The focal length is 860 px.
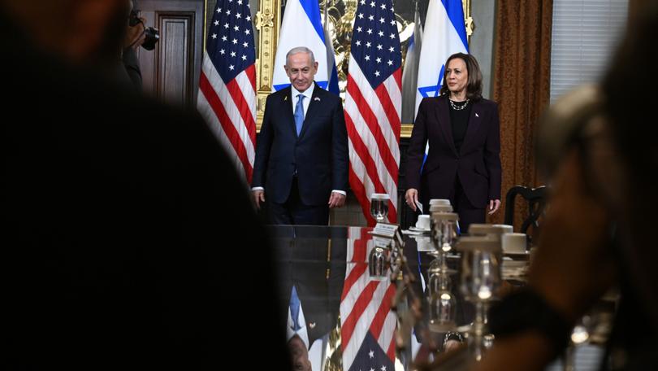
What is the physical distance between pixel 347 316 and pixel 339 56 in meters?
6.78

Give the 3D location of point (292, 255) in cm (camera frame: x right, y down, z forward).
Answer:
(-15, 29, 356)

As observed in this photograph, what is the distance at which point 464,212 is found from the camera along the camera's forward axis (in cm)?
585

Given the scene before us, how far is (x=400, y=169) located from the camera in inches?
336

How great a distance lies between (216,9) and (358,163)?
2.12 metres

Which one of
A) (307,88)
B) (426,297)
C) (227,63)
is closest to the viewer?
(426,297)

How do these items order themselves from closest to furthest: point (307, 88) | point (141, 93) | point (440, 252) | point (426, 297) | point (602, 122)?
point (141, 93) → point (602, 122) → point (426, 297) → point (440, 252) → point (307, 88)

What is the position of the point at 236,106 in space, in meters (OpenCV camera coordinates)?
(-0.86, -0.73, 7.98)

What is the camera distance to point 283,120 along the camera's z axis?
6574mm

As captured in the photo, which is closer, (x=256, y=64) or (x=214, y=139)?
(x=214, y=139)

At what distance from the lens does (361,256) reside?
3.57 meters

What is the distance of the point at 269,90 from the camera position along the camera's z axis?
866cm

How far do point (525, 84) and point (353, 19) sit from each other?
6.14 feet

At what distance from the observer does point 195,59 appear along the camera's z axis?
898 cm

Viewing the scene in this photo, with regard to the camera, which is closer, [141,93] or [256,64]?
[141,93]

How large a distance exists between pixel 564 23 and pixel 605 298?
713 cm

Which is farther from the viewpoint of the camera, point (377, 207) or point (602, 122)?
point (377, 207)

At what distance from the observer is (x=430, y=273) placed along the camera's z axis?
9.47 ft

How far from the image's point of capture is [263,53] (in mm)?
8742

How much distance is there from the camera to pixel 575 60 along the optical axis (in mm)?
8828

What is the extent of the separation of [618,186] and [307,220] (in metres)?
5.61

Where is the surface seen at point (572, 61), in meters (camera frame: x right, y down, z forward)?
(2.50, -1.27, 8.82)

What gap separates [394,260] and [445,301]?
1.03m
